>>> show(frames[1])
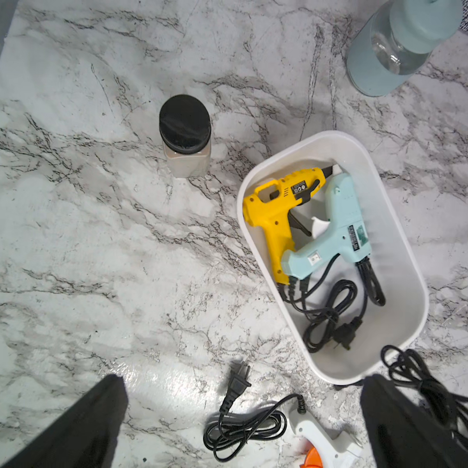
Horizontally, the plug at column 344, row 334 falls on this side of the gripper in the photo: right
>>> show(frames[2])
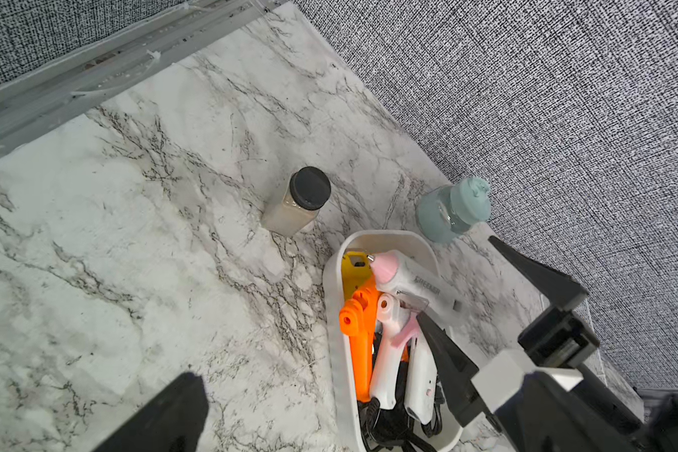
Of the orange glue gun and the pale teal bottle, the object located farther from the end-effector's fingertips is the pale teal bottle.
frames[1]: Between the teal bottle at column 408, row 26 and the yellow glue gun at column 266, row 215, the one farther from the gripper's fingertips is the teal bottle.
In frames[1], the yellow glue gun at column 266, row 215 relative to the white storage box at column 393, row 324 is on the left.
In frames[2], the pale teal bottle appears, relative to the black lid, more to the right.
